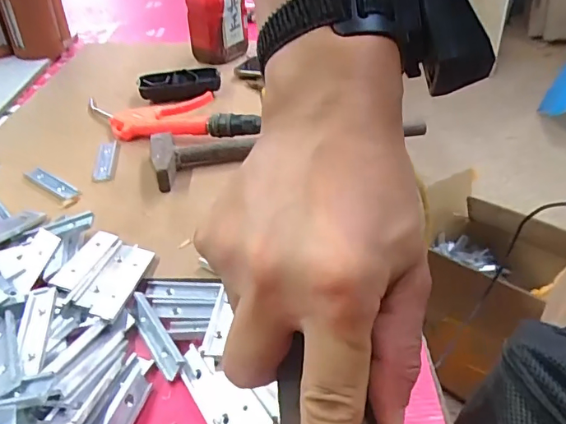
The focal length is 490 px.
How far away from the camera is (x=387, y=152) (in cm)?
20.1

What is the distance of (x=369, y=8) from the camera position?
0.213 m

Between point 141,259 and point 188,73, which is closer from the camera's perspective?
point 141,259

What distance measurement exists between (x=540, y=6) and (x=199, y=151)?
2344mm

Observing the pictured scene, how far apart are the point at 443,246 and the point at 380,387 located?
40.68 inches

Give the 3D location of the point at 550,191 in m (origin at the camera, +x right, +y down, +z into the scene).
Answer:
(0.889, -0.067, 1.630)

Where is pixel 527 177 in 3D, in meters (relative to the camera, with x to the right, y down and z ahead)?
(0.803, -0.112, 1.610)

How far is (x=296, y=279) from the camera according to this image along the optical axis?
0.168 metres

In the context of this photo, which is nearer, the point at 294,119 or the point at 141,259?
the point at 294,119

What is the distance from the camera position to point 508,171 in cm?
161.4

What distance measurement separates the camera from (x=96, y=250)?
0.408 meters

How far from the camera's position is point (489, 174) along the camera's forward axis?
160.2 centimetres

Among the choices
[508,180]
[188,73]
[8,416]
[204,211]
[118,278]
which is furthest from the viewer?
[508,180]

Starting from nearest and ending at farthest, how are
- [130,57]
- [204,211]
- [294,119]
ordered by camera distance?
[294,119] → [204,211] → [130,57]

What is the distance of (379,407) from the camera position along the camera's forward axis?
0.618ft

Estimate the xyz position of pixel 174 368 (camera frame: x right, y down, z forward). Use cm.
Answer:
(-7.3, 10.6, 33.2)

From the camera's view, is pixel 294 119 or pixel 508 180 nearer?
pixel 294 119

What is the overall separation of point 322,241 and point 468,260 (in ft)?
3.479

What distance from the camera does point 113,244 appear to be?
0.421 meters

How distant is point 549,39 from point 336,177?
265.9 cm

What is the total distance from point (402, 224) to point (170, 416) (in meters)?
0.216

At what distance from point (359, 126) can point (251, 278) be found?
0.078m

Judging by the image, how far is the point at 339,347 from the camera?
16.7 centimetres
